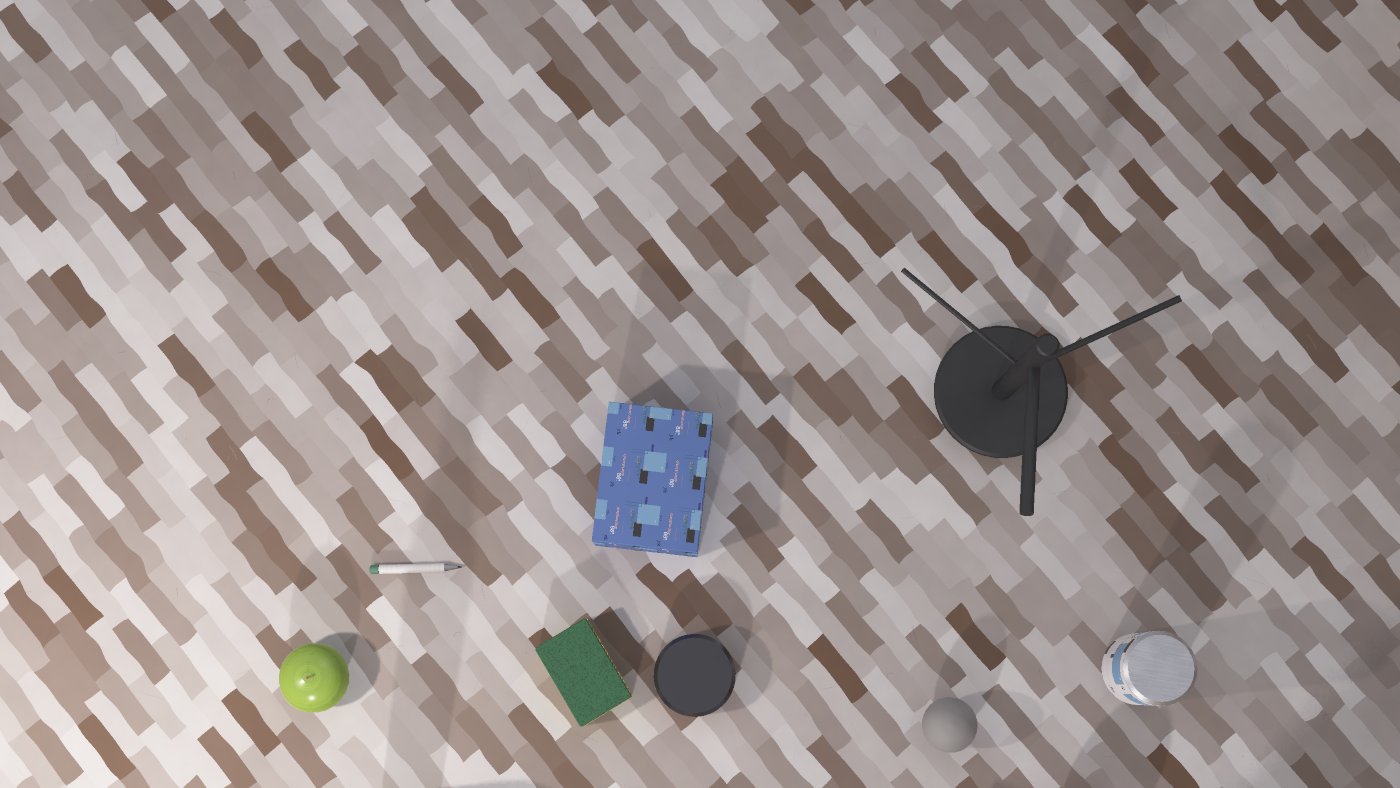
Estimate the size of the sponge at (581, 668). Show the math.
Physical size ≈ 9.4 cm
Opposite edges: (560, 632), (606, 711)
Size in the image = √((606 − 560)² + (711 − 632)²) = 91 px
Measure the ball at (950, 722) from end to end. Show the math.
Physical size ≈ 5.5 cm
Opposite edges: (950, 697), (950, 752)
Size in the image = 752 − 697 = 55 px
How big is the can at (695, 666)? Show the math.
Physical size ≈ 8.4 cm
Opposite edges: (695, 634), (695, 716)
Size in the image = 716 − 634 = 82 px
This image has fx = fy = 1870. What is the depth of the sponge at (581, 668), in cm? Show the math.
Distance = focal length × physical size / size in the image = 1870 × 9.4 / 91 = 193.2 cm
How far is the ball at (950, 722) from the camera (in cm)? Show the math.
Distance = focal length × physical size / size in the image = 1870 × 5.5 / 55 = 187.0 cm
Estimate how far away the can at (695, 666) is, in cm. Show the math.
Distance = focal length × physical size / size in the image = 1870 × 8.4 / 82 = 191.6 cm
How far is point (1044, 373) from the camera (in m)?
2.003
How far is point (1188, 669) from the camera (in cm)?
186.0
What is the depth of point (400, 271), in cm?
203.6
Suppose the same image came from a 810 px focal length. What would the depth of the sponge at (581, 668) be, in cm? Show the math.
Distance = focal length × physical size / size in the image = 810 × 9.4 / 91 = 83.7 cm
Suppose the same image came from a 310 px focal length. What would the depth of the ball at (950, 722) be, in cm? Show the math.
Distance = focal length × physical size / size in the image = 310 × 5.5 / 55 = 31.0 cm
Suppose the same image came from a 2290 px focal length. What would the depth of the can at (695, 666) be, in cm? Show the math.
Distance = focal length × physical size / size in the image = 2290 × 8.4 / 82 = 234.6 cm
